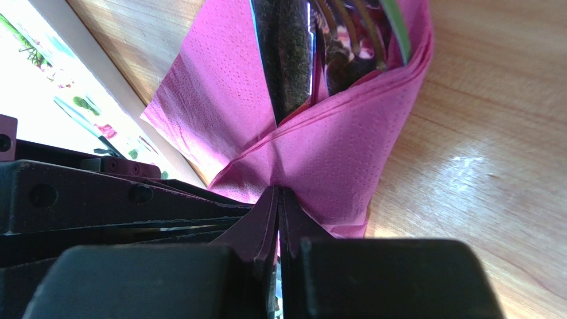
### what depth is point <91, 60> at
Point <91, 60> has a depth from the camera of 173 millimeters.

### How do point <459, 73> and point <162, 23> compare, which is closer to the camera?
For point <459, 73> versus point <162, 23>, closer to the camera is point <459, 73>.

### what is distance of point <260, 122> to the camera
Seen from the camera, point <260, 122> lies at a depth of 121 millimeters.

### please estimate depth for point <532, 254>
The distance between the camera and point <532, 254> comes out to 82 millimeters.

